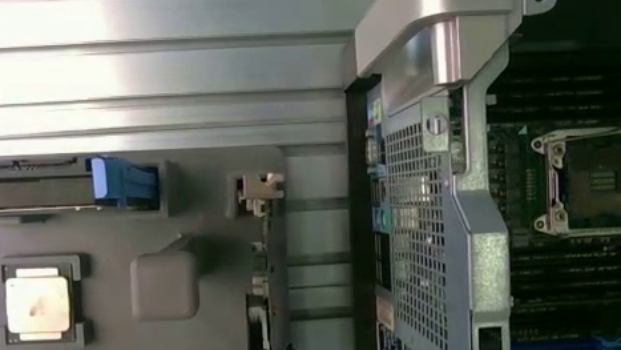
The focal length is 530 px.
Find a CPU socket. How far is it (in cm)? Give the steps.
Location: (605, 171)
Endpoints: (598, 128), (602, 234)
Size in pixels = √((602 − 598)² + (234 − 128)²) = 106 px
Real size ≈ 7.4 cm
Depth = focal length × real size ÷ size in pixels = 530 × 7.4 ÷ 106 = 37.0 cm
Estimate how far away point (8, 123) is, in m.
0.37
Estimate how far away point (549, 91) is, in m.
0.36
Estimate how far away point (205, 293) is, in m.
0.38
